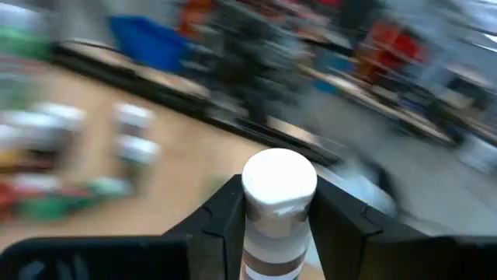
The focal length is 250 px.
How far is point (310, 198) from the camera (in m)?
0.086
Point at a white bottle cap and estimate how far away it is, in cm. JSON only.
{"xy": [278, 174], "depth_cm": 8.7}
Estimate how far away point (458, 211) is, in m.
2.879
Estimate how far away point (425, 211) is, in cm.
253.2
